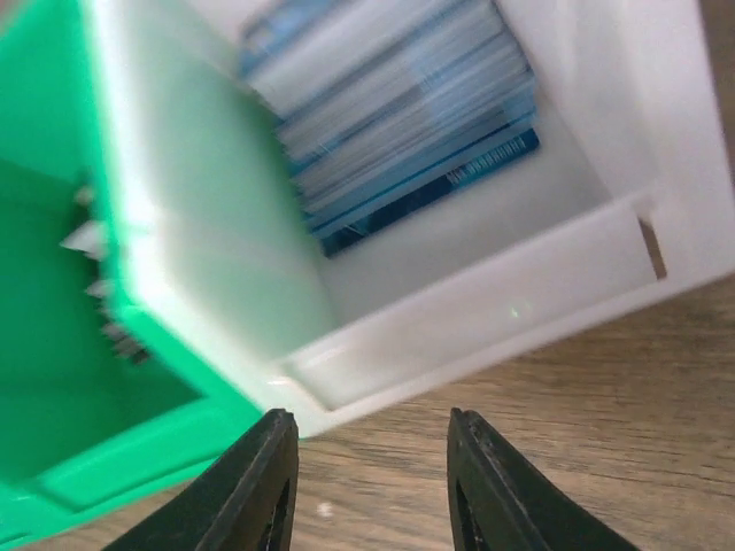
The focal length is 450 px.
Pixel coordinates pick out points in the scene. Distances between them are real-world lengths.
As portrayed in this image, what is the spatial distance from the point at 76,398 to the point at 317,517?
0.117 m

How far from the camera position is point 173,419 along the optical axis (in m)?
0.142

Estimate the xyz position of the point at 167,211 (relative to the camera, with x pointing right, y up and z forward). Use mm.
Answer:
(-51, 16, 114)

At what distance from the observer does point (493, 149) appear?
14.5 cm

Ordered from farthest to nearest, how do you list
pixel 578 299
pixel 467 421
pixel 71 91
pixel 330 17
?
pixel 71 91, pixel 330 17, pixel 578 299, pixel 467 421

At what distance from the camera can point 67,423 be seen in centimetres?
18.5

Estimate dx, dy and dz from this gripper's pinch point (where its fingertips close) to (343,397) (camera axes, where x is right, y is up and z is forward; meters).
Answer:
(-0.007, 0.000, 0.029)

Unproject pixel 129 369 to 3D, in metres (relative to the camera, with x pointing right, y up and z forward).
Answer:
(-0.114, -0.045, 0.214)

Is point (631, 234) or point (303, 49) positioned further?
point (303, 49)

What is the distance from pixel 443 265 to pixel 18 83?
0.192 m

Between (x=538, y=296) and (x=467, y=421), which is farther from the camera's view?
(x=538, y=296)

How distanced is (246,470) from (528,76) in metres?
0.130

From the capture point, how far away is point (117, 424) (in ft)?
0.666

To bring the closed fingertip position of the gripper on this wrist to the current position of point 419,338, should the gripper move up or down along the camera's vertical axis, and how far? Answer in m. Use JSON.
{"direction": "up", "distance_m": 0.018}

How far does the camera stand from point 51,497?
0.544ft

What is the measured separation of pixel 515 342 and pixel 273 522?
69 mm

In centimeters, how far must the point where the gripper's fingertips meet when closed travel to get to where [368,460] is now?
7.1

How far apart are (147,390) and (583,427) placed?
183 mm

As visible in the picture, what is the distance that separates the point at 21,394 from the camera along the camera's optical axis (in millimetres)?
176

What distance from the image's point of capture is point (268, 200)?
158mm

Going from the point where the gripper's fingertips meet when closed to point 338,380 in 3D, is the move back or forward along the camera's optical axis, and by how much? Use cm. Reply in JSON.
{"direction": "forward", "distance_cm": 2.7}

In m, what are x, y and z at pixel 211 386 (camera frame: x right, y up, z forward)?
(-0.042, -0.030, 0.122)

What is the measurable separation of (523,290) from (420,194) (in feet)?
0.204

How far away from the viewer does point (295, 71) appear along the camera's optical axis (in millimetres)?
159

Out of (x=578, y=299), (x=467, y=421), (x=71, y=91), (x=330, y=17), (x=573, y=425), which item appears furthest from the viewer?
(x=71, y=91)

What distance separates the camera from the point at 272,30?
166 mm
